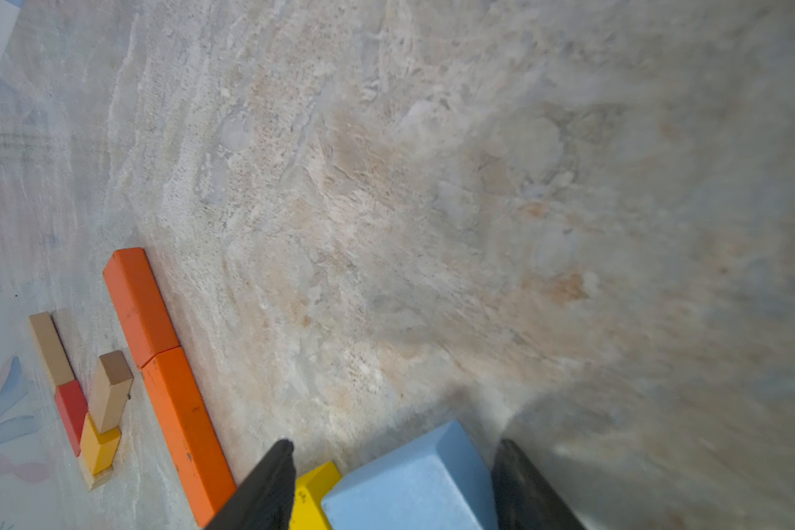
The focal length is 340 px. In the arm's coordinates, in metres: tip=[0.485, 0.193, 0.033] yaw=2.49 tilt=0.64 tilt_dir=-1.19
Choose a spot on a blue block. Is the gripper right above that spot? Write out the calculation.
Blue block: at (406, 503)
Going straight down, the gripper lands at: (402, 457)
Error right in the picture ≈ 0.002 m
Error up in the picture ≈ -0.012 m
Picture right, in the arm's axes = (cos(yaw), sin(yaw)) = (cos(2.49), sin(2.49)) = (-0.795, 0.606)
Picture up, in the arm's axes = (-sin(yaw), cos(yaw)) = (-0.606, -0.795)
Move = error right × picture right + error up × picture up = 0.002 × (-0.795, 0.606) + (-0.012) × (-0.606, -0.795) = (0.006, 0.011) m
Goal = tip + move = (0.485, 0.193) + (0.006, 0.011) = (0.491, 0.204) m
Distance to move = √(0.006² + 0.011²) = 0.013 m
Lined up (within 0.02 m)? 0.013 < 0.02, so yes
